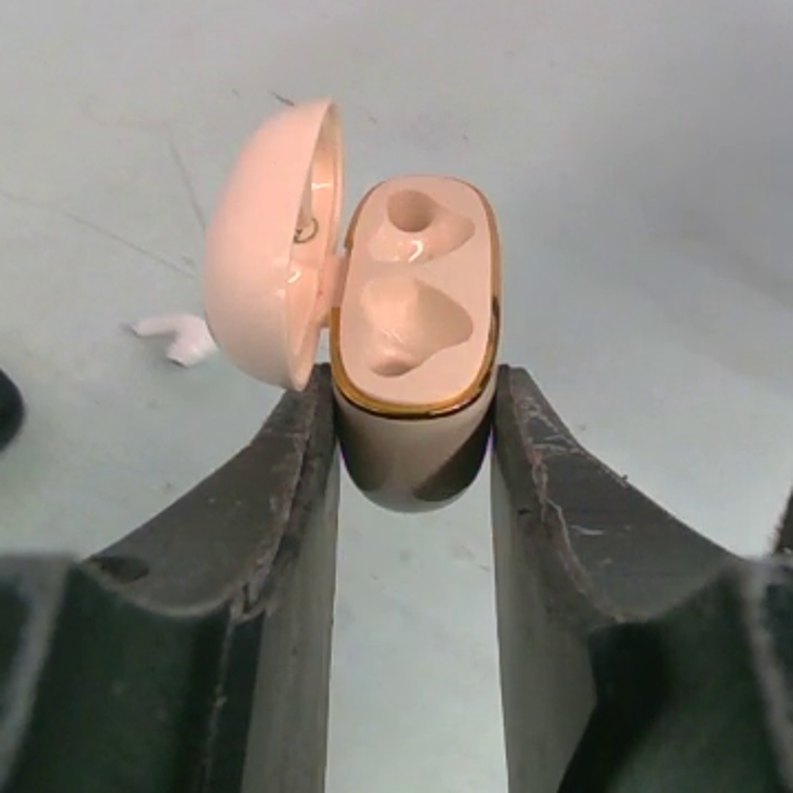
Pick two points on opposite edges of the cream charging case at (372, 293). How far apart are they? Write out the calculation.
Real size ≈ 4.6 cm
Opposite edges: (239, 160), (489, 410)
Size in pixels = sqrt((489 - 239)^2 + (410 - 160)^2) = 354 px
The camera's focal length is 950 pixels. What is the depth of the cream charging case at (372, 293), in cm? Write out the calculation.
Distance from the camera = focal length * real size / size in pixels = 950 * 4.6 / 354 = 12.3 cm
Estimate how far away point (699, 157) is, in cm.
45.3
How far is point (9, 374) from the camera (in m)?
0.32
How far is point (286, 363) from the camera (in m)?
0.12
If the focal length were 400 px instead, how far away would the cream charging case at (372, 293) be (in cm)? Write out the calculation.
Distance from the camera = focal length * real size / size in pixels = 400 * 4.6 / 354 = 5.2 cm
